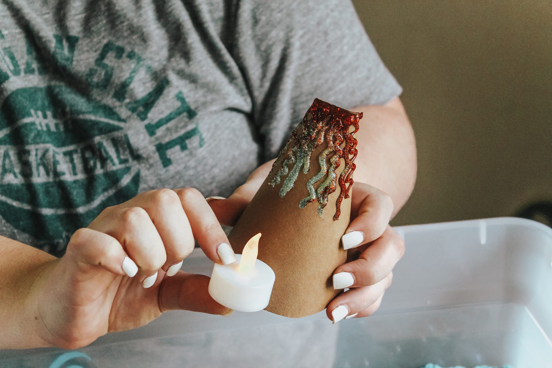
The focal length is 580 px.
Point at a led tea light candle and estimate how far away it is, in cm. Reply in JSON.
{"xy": [243, 281], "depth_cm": 30.1}
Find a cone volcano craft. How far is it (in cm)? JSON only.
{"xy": [304, 211], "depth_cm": 34.4}
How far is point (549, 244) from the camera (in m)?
0.497
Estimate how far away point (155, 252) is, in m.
0.316
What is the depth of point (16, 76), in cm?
47.8
